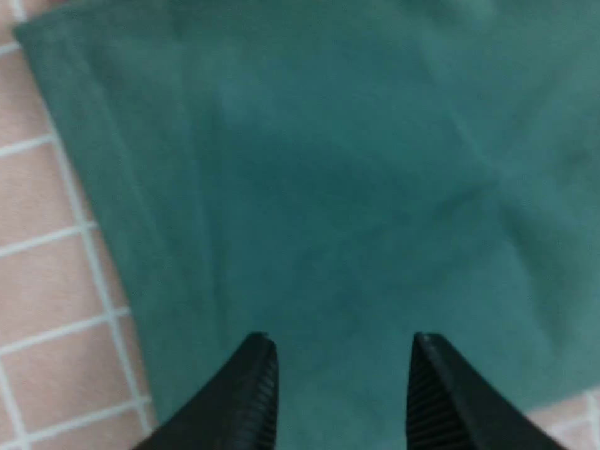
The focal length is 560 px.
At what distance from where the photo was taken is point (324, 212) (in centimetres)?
24.1

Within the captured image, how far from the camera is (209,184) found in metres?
0.240

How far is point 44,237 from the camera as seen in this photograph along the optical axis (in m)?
0.239

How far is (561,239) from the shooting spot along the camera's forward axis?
24.4cm

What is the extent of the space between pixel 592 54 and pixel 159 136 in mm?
187

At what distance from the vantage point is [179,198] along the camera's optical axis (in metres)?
0.239

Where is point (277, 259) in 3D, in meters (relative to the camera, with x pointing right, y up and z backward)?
(-0.009, -0.015, -0.242)

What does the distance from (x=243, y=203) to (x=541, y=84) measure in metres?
0.137

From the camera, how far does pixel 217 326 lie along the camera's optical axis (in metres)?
0.243

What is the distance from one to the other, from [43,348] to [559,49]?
0.251 meters

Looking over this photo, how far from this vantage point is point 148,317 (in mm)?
242

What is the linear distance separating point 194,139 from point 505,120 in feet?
0.436

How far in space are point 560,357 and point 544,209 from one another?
0.229ft

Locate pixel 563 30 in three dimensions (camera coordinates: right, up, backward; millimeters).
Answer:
(111, 82, -234)

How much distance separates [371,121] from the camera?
238 mm

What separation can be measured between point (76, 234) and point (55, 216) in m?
0.011

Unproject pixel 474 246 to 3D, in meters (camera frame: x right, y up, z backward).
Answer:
(0.076, -0.009, -0.244)

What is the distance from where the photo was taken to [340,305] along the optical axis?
0.245m
